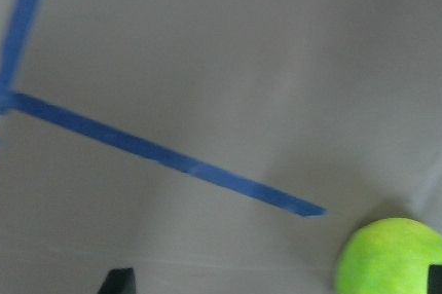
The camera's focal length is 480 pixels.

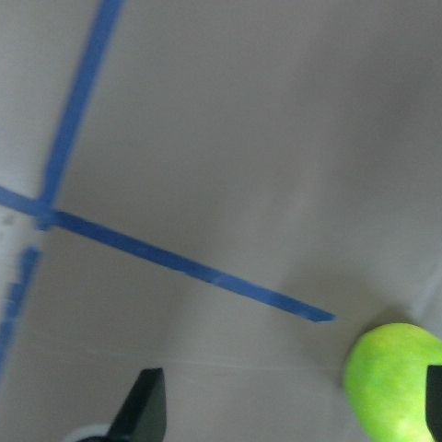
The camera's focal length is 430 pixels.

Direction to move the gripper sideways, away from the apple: left.
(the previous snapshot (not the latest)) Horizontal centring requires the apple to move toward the left.
